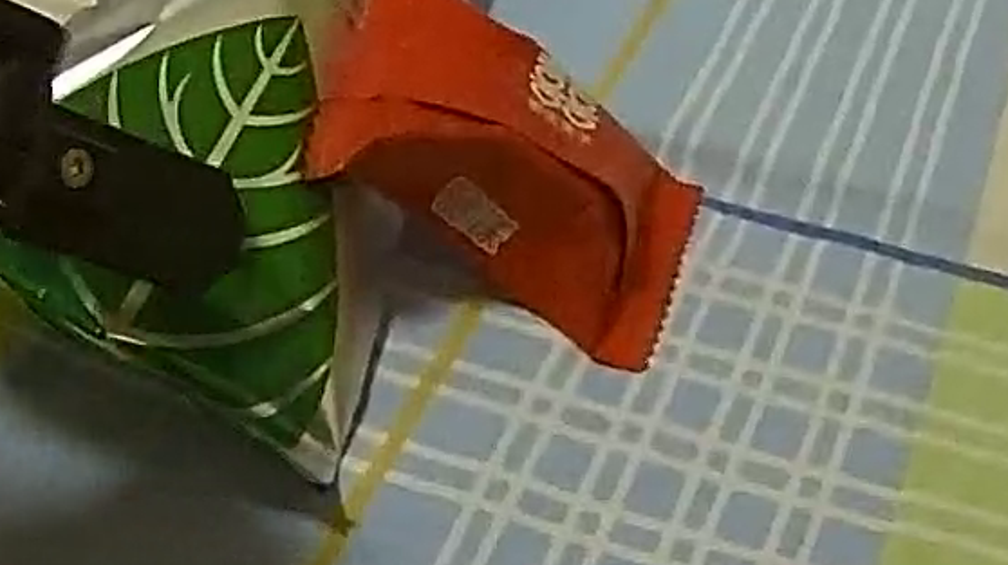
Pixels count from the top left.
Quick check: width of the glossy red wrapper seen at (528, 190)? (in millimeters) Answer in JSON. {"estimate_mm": 33}
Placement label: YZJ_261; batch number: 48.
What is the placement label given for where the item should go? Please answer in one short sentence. The placement label is YZJ_261.
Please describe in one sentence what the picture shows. The picture shows a red packet with a serrated edge beside a green package with a pale leaf-vein design, with a dark gripper part at the left, above a checked and striped cloth in blue, white and yellow.
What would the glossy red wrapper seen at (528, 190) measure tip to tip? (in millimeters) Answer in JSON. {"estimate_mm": 72}
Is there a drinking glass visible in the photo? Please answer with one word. No
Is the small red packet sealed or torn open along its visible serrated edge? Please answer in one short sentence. The red packet appears sealed along its visible serrated edge.
